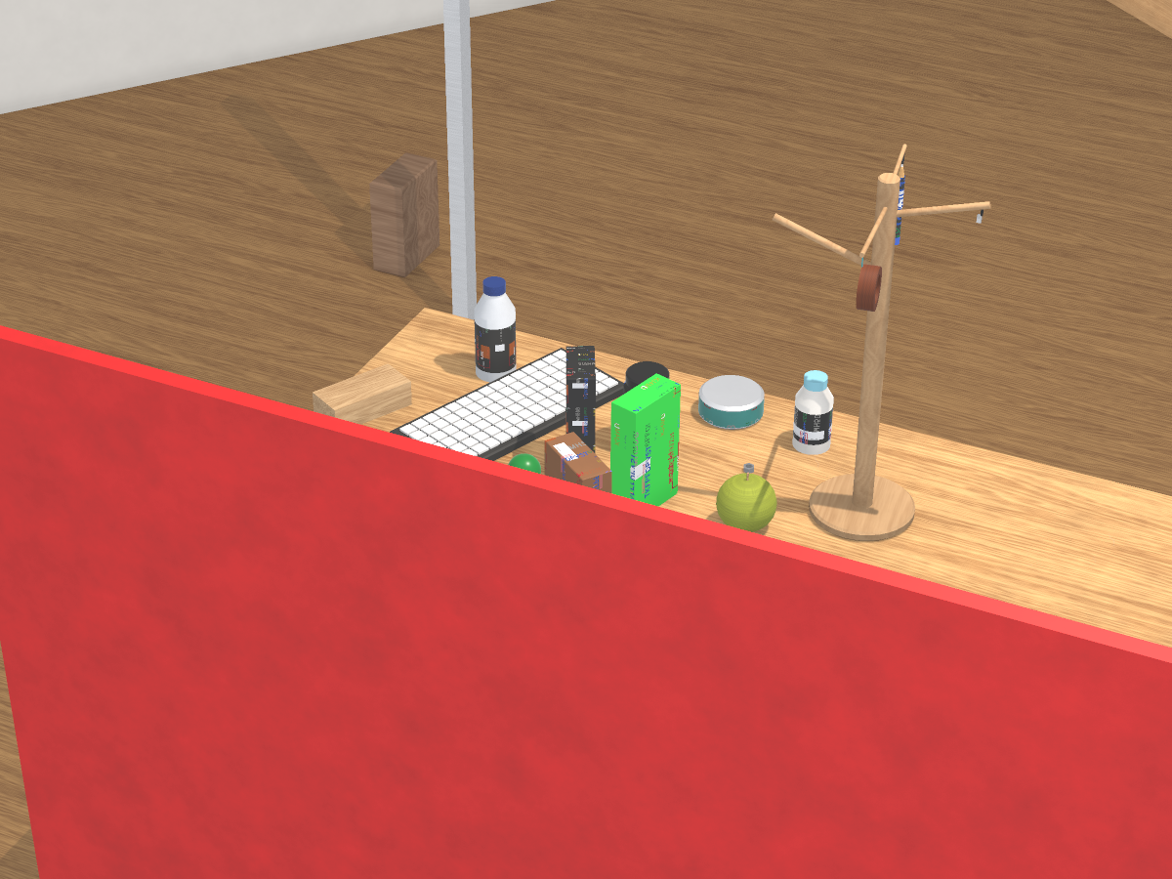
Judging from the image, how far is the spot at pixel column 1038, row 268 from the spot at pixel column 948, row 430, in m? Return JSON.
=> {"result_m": 0.67}
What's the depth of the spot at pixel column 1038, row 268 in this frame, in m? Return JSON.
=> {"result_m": 5.11}
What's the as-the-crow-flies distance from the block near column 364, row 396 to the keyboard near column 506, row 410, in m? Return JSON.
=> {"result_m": 0.18}
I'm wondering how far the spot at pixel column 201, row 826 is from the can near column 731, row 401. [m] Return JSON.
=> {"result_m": 0.91}
